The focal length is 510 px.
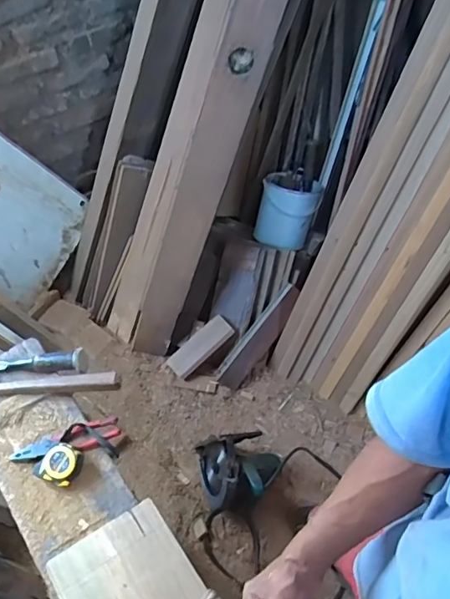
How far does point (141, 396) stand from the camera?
151.5 cm

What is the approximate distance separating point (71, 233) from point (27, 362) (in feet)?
2.587

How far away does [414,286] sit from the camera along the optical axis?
1.354m

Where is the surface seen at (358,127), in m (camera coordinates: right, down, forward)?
(0.378, -0.479, 1.639)

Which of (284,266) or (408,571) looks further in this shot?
(284,266)

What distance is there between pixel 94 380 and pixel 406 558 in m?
0.600

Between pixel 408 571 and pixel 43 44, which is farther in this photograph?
pixel 43 44

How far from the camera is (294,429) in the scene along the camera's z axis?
151.2 centimetres

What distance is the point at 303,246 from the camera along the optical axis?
1.675 metres

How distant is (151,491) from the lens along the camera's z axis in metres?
1.350

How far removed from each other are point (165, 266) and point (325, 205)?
0.579 meters

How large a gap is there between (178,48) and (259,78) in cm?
27.4

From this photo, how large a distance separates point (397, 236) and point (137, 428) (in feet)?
2.858

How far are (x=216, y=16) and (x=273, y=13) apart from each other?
13.0 cm

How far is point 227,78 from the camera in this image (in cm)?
127.9

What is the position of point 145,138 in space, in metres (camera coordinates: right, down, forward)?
(-0.237, -0.432, 1.504)

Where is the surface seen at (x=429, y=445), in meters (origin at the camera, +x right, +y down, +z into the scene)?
(0.168, 0.127, 0.426)

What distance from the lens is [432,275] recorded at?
1317 mm

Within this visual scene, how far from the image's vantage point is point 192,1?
136.6 centimetres

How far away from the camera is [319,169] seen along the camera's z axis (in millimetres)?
1693
